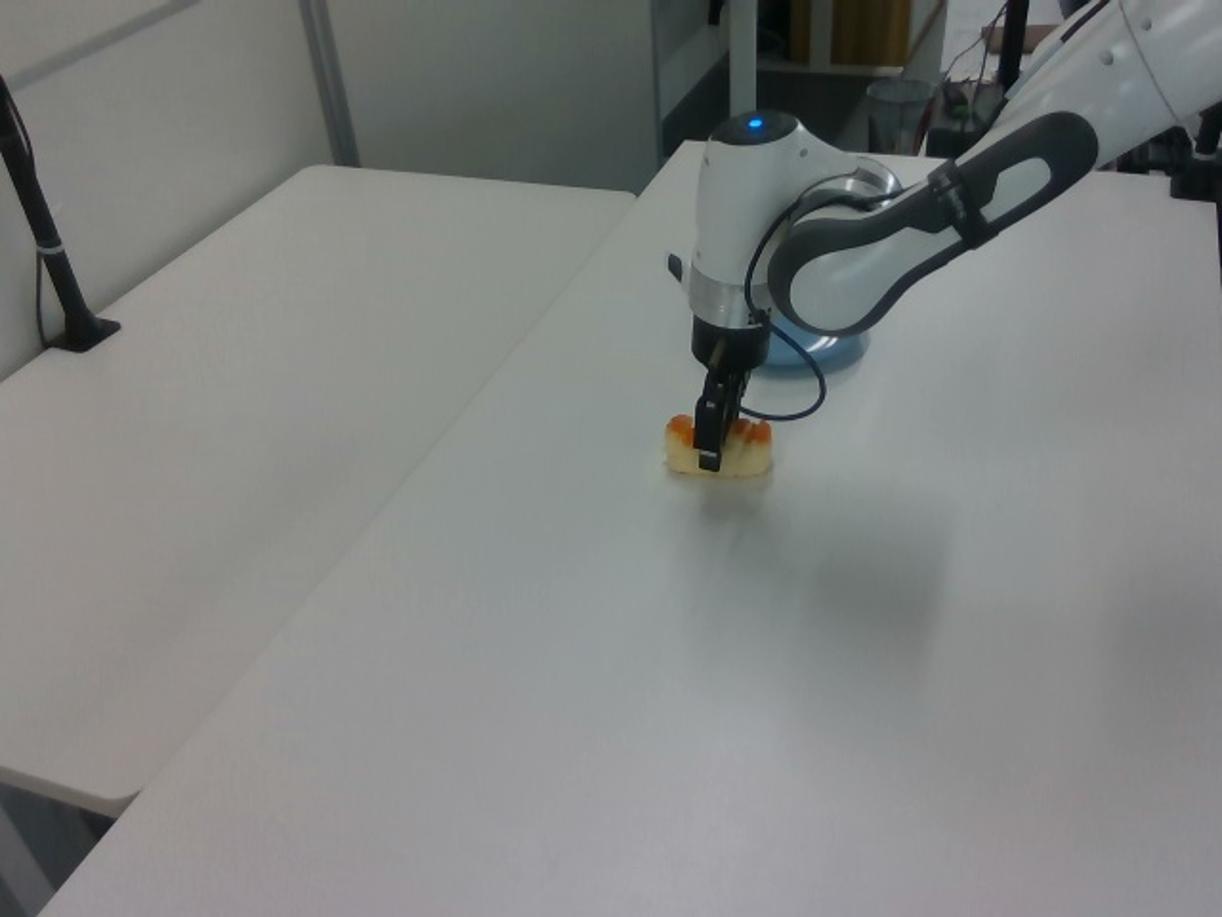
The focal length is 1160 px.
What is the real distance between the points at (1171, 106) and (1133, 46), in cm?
6.3
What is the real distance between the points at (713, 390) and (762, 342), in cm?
6.4
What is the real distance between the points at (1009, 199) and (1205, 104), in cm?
14.9
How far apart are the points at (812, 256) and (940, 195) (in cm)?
10.3
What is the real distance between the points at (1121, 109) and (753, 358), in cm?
37.9
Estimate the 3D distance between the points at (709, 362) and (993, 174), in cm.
33.0
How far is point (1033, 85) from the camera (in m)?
0.841
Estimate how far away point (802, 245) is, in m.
0.901
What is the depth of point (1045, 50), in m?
0.853
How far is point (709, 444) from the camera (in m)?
1.115
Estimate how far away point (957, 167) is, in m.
0.854
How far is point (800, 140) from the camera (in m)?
0.952
